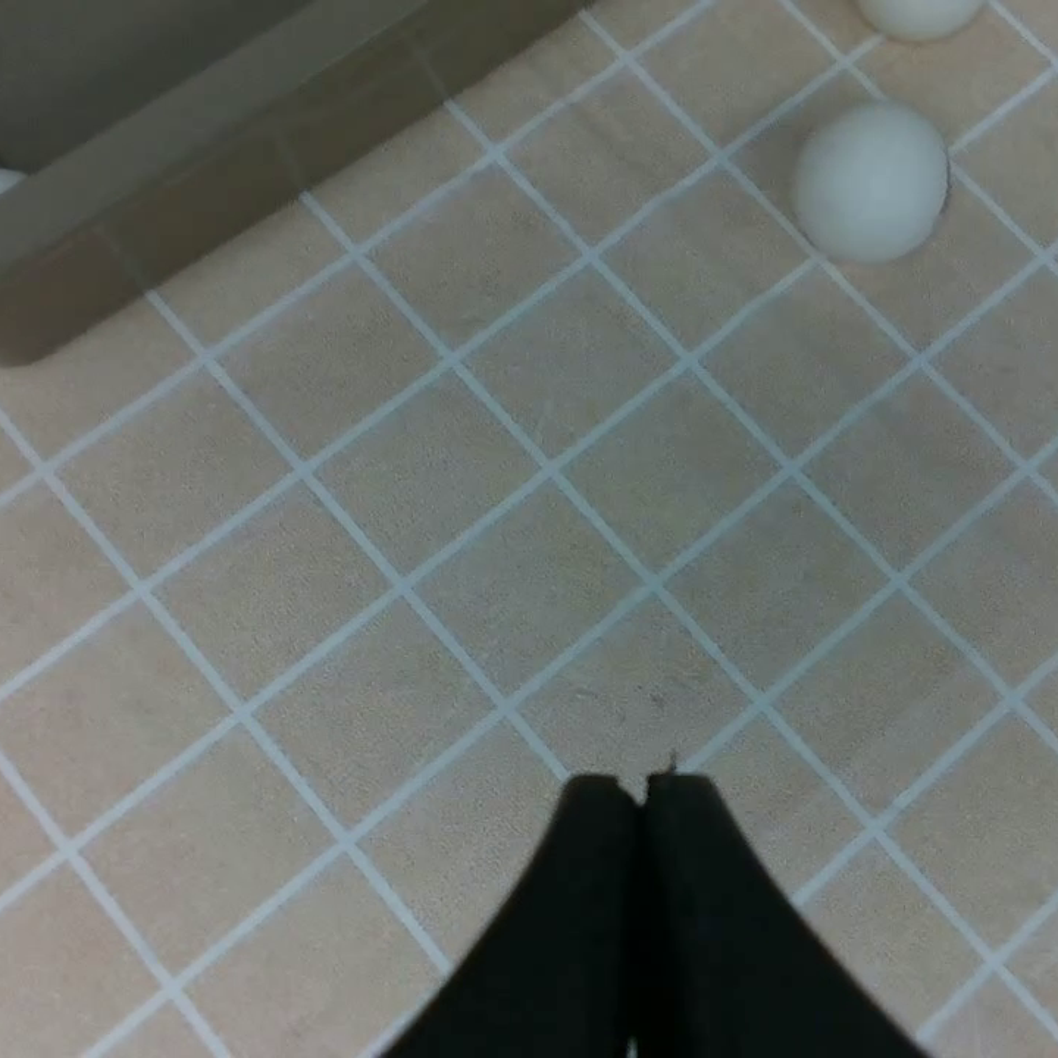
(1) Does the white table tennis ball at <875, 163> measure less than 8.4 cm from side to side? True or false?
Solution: true
